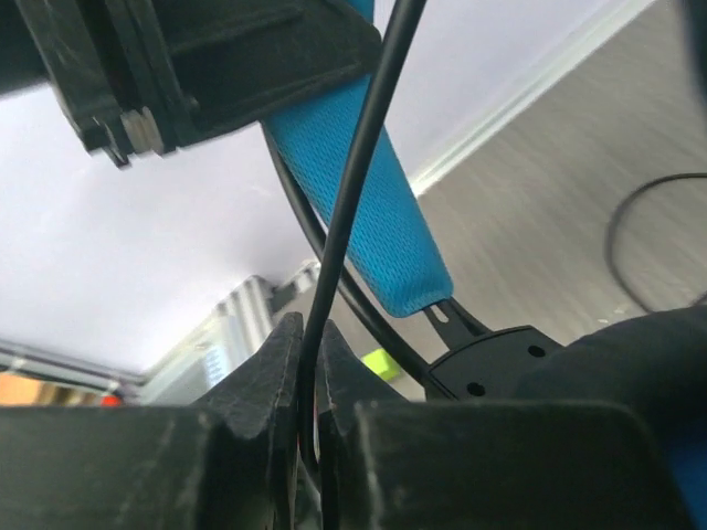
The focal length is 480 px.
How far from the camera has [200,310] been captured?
2.376 ft

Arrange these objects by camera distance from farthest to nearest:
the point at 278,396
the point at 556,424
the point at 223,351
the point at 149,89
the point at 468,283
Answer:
the point at 223,351 → the point at 468,283 → the point at 149,89 → the point at 278,396 → the point at 556,424

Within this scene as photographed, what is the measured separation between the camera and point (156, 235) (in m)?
0.595

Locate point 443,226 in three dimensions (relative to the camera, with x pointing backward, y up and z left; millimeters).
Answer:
(-551, 43, -101)

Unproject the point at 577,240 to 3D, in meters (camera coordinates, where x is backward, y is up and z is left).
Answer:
(-0.458, 0.023, -0.206)

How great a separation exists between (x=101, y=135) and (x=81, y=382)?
0.724 metres

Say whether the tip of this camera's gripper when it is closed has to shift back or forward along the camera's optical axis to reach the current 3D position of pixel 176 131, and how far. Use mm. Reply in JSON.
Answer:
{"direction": "back", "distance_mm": 30}

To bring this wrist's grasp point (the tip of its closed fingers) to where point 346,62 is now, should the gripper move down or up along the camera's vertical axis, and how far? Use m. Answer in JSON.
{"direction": "up", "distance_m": 0.082}

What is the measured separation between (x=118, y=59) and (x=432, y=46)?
0.510 m

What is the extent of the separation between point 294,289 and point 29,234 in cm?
33.7

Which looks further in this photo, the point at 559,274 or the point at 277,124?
the point at 559,274

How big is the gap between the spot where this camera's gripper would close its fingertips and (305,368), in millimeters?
40

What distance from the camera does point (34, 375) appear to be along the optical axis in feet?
2.124

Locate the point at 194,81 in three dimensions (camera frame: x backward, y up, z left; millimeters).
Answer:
(-121, 48, 41)

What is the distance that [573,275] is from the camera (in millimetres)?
447

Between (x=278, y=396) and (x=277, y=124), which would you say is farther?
(x=277, y=124)

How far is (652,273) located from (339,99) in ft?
1.200

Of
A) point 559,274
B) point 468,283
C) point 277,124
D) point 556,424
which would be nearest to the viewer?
point 556,424

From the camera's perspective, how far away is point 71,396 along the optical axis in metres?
0.710

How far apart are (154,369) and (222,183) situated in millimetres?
376

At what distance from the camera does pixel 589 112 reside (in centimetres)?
50.3

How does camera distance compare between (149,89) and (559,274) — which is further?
(559,274)

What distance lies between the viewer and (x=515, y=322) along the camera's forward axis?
1.511ft

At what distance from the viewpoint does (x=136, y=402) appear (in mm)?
752

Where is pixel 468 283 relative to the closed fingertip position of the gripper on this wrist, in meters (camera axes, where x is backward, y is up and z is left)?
(-0.357, 0.001, -0.133)

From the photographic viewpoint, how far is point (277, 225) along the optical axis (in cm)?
65.8

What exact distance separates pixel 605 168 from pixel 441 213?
16.8 cm
